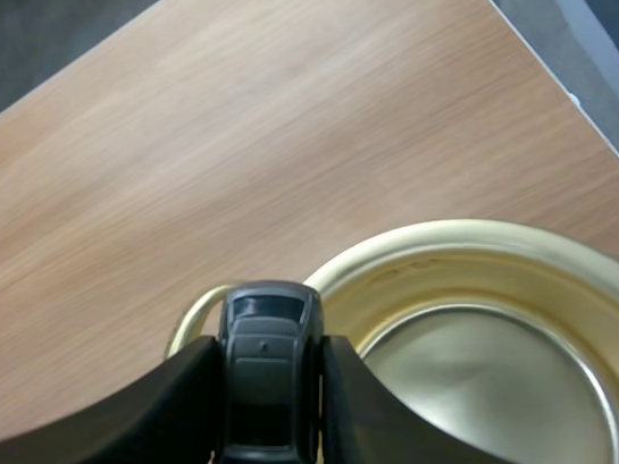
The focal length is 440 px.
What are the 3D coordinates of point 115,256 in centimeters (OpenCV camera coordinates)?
(-12.4, 1.6, 28.4)

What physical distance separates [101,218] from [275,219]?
0.428 feet

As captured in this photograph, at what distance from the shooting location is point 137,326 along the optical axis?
0.868 feet

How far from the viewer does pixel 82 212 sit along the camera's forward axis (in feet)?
0.996

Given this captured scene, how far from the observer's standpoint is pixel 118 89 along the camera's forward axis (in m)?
0.313

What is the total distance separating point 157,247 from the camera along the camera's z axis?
0.272 m

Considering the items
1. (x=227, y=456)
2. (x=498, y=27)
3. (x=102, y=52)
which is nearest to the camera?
(x=227, y=456)

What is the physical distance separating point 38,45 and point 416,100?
166.6 cm

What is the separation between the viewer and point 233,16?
0.932 feet

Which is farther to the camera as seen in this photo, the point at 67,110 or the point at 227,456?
the point at 67,110

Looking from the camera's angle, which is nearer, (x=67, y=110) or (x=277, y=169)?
(x=277, y=169)

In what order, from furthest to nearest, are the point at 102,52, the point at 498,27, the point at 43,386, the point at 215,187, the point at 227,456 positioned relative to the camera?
the point at 102,52
the point at 43,386
the point at 215,187
the point at 498,27
the point at 227,456

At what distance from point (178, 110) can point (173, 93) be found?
1.5 centimetres

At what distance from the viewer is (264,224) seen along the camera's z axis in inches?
9.65

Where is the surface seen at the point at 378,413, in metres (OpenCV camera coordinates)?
(0.011, 0.030, 0.071)

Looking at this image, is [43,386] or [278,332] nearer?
[278,332]

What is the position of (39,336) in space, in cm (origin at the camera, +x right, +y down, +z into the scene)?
(-18.0, 7.0, 29.5)

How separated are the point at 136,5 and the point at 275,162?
1355 mm

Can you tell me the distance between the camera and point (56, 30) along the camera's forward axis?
4.767 ft

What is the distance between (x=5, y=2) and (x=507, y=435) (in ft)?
6.750

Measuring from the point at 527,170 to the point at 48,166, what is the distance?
0.320m

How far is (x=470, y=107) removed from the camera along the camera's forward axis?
0.215 m

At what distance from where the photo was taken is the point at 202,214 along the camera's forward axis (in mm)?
262
